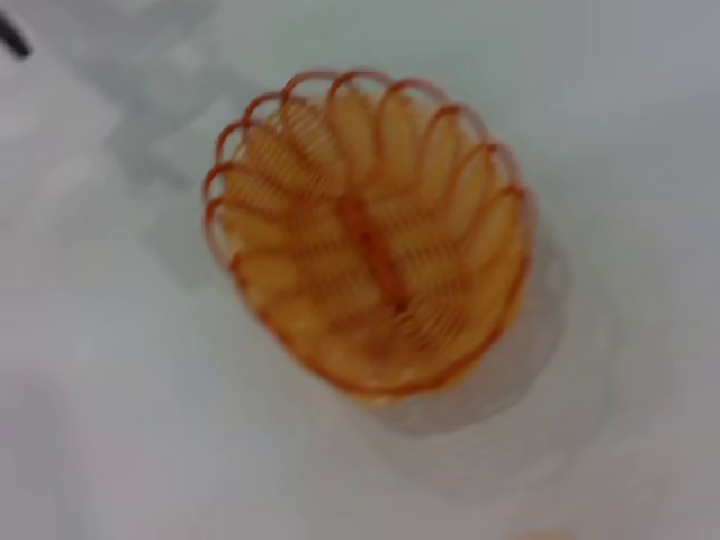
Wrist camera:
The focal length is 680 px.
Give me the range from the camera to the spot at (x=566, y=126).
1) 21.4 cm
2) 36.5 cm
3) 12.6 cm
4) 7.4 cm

2

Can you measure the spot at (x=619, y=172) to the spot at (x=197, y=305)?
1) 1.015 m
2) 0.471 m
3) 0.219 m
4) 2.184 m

3

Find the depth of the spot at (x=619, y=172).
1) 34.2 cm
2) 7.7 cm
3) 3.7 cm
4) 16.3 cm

1

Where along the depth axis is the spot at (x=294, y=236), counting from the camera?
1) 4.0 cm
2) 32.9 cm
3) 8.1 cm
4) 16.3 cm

2

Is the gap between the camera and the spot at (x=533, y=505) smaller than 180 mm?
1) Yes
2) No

2

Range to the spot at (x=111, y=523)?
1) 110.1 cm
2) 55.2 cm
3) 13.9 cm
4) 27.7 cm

4

